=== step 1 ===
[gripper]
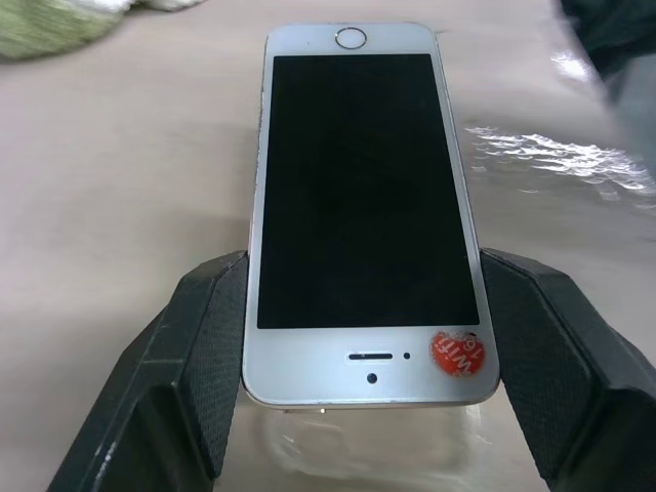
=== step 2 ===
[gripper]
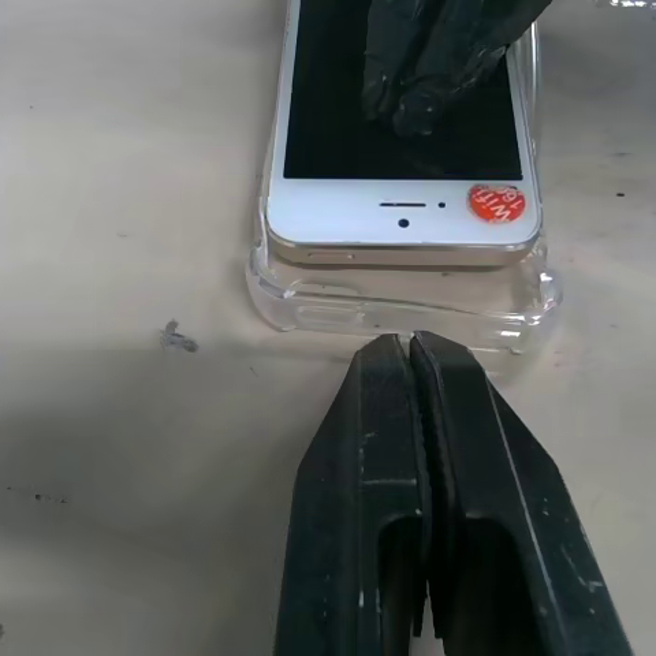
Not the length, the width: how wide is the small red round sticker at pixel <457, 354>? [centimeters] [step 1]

Approximately 1.2 centimeters.

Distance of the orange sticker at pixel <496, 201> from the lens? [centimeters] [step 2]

Estimated at 11.0 centimeters.

